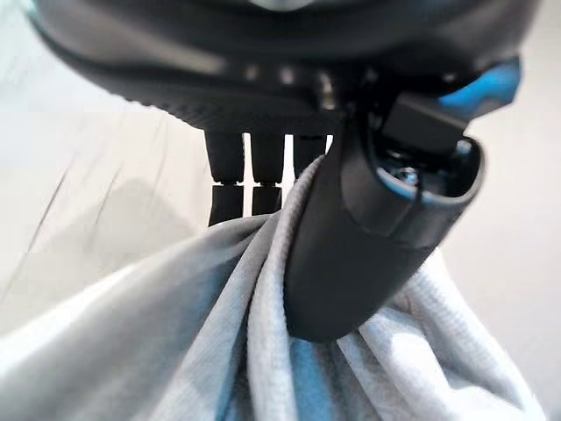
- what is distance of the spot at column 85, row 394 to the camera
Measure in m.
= 0.100
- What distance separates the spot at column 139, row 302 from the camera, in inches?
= 4.2
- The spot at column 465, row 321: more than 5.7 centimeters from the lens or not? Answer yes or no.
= Yes.
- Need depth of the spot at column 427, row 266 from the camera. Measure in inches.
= 3.1
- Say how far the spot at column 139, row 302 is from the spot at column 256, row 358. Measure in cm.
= 6.5
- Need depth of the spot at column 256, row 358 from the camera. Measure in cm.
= 6.7
